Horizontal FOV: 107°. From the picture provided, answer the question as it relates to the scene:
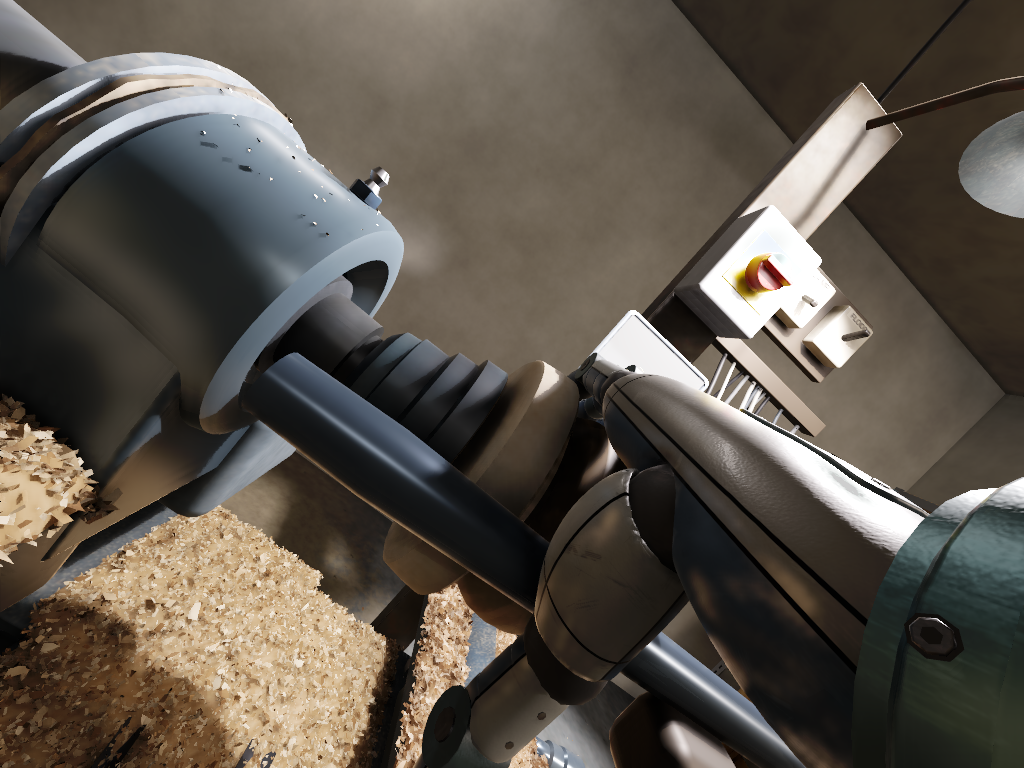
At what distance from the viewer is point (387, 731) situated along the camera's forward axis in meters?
0.27

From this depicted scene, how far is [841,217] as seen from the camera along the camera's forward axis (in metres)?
1.88

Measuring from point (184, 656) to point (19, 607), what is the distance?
0.08 metres

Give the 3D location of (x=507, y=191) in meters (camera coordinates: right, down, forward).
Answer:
(-0.021, -0.889, 1.754)

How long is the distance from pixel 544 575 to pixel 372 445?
52 mm

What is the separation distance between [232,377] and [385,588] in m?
1.74

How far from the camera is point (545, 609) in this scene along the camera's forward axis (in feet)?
0.29

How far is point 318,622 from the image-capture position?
11.37 inches

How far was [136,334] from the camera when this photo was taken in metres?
0.11

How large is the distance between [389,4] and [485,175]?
2.523 feet

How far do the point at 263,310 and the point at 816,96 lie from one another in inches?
90.37

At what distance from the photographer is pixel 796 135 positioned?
1.76 metres

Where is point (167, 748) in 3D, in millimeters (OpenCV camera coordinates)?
(-168, 178, 185)

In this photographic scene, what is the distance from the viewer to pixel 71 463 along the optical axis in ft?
0.36

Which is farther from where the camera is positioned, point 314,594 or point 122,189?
point 314,594

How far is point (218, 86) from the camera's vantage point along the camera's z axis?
0.13 metres

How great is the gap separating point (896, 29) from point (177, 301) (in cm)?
209.7

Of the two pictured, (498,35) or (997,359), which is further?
(997,359)

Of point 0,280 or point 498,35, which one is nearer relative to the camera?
point 0,280

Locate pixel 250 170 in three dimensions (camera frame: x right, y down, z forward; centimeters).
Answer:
(-8.2, -6.7, 12.0)

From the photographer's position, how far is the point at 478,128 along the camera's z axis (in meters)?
1.70

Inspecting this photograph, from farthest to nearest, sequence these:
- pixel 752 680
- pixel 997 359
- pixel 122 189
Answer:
pixel 997 359 > pixel 122 189 > pixel 752 680

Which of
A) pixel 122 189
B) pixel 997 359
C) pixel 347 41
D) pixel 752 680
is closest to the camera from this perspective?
pixel 752 680
